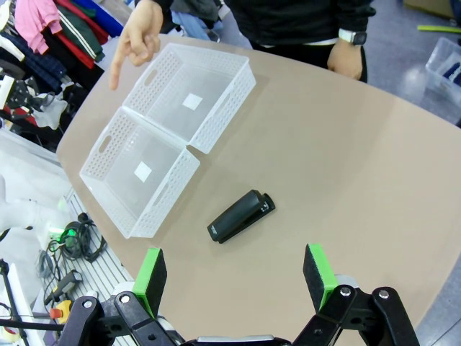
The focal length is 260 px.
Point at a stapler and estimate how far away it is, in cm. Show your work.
Position in the image: (240, 217)
Edge pixels: (210, 234), (268, 195)
Size in the image = sqrt((268 - 210)^2 + (234 - 195)^2) = 70 px
Real size: about 11.9 cm
Distance from the camera = focal length * real size / size in the image = 260 * 11.9 / 70 = 44.2 cm
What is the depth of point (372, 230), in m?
0.359
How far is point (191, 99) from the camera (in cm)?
61.9
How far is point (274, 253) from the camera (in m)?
0.418
